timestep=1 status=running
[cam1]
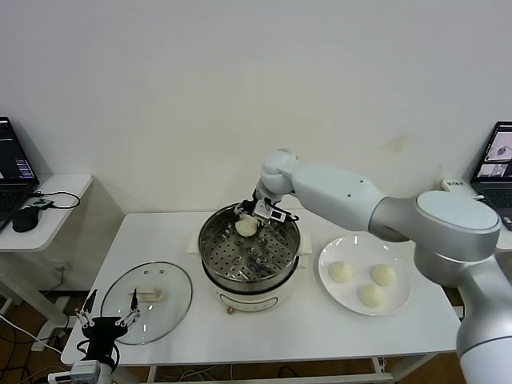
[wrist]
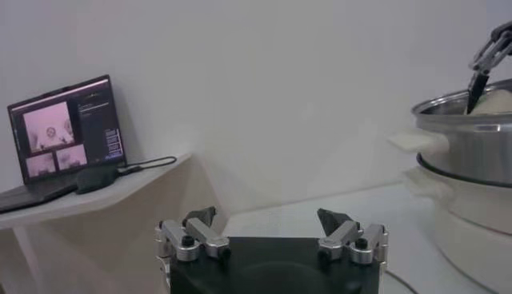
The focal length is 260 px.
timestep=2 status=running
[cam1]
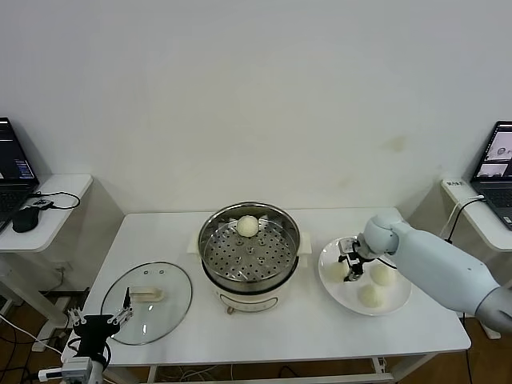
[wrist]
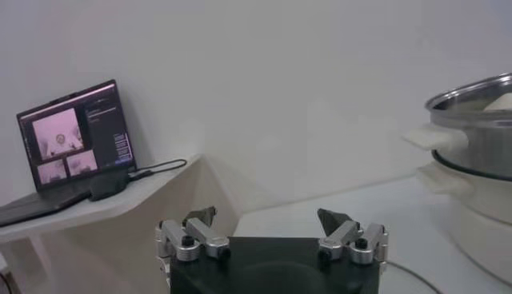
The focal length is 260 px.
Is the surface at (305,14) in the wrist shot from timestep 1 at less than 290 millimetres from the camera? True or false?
false
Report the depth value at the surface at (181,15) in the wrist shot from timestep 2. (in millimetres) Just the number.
664
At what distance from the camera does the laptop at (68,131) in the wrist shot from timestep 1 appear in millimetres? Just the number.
745
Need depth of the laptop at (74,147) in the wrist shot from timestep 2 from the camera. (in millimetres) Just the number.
756
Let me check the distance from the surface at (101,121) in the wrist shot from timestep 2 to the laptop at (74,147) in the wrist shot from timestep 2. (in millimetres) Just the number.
125
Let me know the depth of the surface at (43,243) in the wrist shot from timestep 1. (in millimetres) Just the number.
863
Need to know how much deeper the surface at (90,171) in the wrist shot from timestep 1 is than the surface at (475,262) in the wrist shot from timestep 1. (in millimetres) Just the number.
203
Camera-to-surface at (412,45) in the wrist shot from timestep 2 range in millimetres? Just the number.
595
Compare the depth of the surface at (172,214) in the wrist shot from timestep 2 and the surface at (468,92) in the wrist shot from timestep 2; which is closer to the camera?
surface at (468,92) in the wrist shot from timestep 2
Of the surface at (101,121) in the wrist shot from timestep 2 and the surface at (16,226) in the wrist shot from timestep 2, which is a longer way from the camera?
surface at (101,121) in the wrist shot from timestep 2
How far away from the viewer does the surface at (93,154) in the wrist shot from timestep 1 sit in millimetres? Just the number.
735
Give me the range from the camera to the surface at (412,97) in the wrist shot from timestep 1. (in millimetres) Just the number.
621
